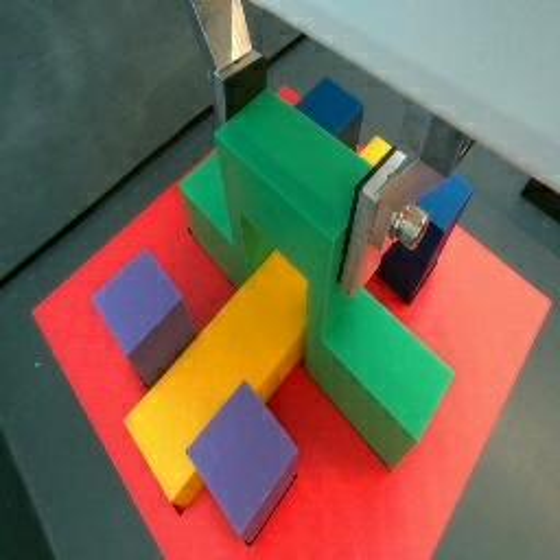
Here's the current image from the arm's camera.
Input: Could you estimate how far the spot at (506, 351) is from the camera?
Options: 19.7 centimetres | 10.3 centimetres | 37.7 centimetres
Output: 19.7 centimetres
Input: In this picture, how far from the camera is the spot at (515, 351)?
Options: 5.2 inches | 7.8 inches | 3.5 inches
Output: 7.8 inches
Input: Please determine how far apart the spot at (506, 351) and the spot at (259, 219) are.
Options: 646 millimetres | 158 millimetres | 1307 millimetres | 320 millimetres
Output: 158 millimetres
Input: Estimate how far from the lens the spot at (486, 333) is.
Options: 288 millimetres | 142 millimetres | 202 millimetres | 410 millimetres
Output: 202 millimetres
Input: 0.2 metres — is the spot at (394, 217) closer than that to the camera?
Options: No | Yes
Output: Yes
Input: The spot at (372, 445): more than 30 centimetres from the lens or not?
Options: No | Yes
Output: No
